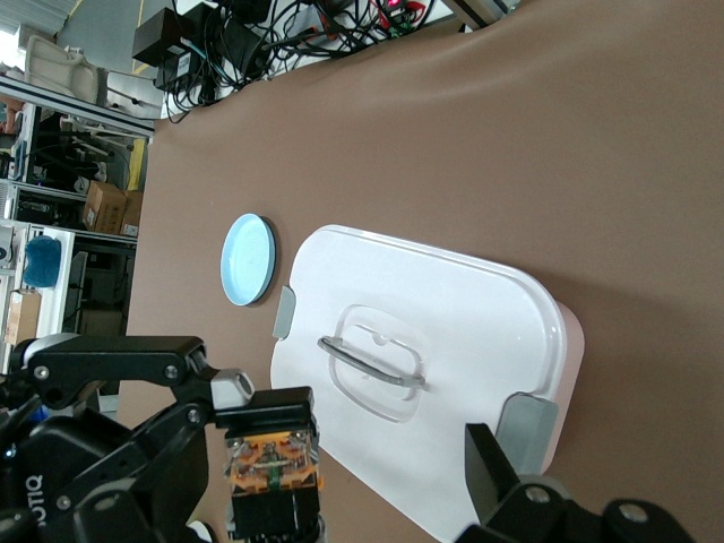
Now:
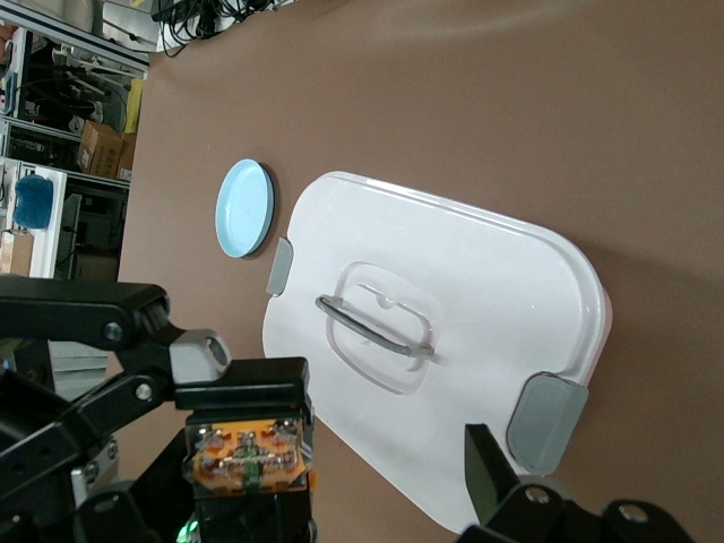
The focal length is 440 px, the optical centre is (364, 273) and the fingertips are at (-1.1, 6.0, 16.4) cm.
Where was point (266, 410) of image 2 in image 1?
[283, 425]
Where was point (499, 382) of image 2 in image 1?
[482, 404]
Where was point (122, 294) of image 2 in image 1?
[176, 344]
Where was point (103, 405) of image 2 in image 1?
[164, 427]
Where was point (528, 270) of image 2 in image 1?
[499, 305]
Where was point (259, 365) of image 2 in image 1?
[275, 394]
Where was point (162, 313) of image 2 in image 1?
[202, 358]
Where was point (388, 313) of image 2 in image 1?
[383, 349]
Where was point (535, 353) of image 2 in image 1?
[510, 376]
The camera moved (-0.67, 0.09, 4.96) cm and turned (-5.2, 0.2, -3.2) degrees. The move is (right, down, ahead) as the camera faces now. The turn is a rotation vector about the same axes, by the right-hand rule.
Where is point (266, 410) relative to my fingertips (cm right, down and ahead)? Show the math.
Match in image 1: (283, 425)
Lens distortion: small
Without the rotation = (283, 425) rotated by (5.2, -0.2, 3.2) degrees = (276, 377)
Shift in y = 377 - 410 = -33 px
Pixels from centre = 377 - 273 = 104 px
Depth = (focal length * move down - pixels from centre * move ahead) / shift = (440 * 0.09 - 104 * 4.96) / (-33) = (39.6 - 515.84) / (-33) = -476.24 / (-33) = 14.4 cm
Right of the camera = (x - centre x) * depth / focal length = (266 - 364) * 14.4 / 440 = -3.2 cm
Down from the camera = (y - centre y) * depth / focal length = (410 - 273) * 14.4 / 440 = 4.5 cm
From the fingertips = (right, down, depth) - fingertips = (-3.2, 4.5, 14.4) - (-1.1, 6.0, 16.4) = (-2.1, -1.5, -2.0) cm
Between the fingers? maybe
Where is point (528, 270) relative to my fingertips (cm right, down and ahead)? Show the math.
Match in image 1: (499, 305)
Lens distortion: small
Without the rotation = (499, 305) rotated by (5.2, -0.2, 3.2) degrees = (496, 272)
Shift in x = 496 - 528 = -32 px
Pixels from centre = 496 - 364 = 132 px
Depth = (focal length * move right - pixels from centre * move ahead) / shift = (440 * (-0.67) - 132 * 4.96) / (-32) = (-294.8 - 654.72) / (-32) = -949.52 / (-32) = 29.7 cm
Right of the camera = (x - centre x) * depth / focal length = (528 - 364) * 29.7 / 440 = 11.1 cm
Down from the camera = (y - centre y) * depth / focal length = (270 - 273) * 29.7 / 440 = -0.2 cm
From the fingertips = (right, down, depth) - fingertips = (11.1, -0.2, 29.7) - (-1.1, 6.0, 16.4) = (12.2, -6.2, 13.3) cm
Between the fingers? no
